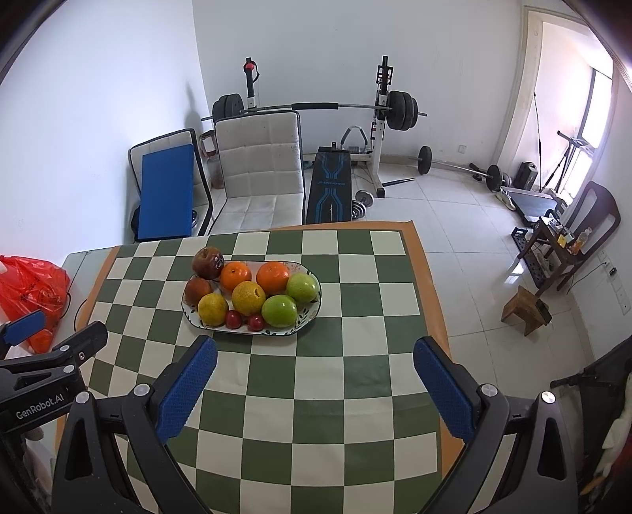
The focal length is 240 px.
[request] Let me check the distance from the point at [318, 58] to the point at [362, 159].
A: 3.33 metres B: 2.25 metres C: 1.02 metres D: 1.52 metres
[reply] C: 1.02 metres
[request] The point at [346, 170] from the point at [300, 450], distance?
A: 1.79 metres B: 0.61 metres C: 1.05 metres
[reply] A: 1.79 metres
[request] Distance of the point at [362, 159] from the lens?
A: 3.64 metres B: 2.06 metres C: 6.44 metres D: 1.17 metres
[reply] B: 2.06 metres
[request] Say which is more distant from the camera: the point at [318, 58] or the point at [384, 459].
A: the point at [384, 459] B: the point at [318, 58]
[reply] B: the point at [318, 58]
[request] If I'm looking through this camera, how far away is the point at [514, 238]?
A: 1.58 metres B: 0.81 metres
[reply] A: 1.58 metres
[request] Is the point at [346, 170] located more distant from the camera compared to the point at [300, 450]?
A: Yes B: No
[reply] A: Yes
